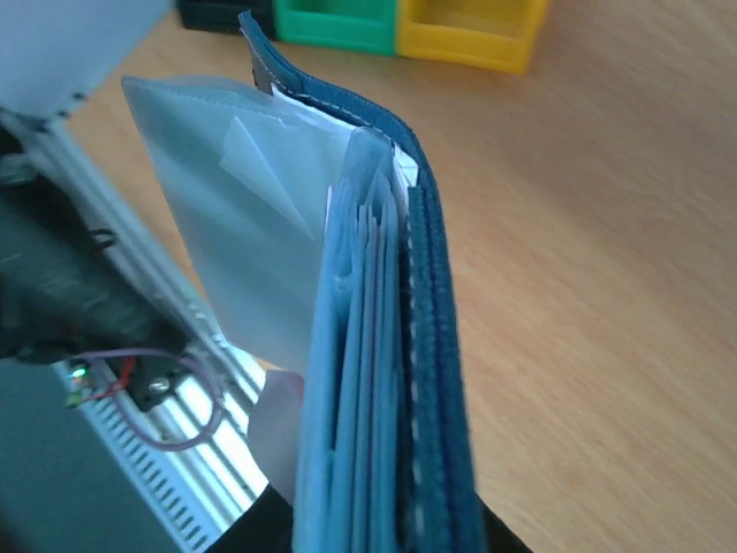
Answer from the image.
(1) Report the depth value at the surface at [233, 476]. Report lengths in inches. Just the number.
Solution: 16.7
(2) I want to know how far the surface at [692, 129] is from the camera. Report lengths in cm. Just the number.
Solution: 38.9
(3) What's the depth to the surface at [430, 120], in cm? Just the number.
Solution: 43.9
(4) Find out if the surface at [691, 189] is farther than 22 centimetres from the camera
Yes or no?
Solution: Yes.
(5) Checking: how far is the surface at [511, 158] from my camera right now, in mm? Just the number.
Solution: 417
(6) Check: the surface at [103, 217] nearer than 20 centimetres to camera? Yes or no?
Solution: No.
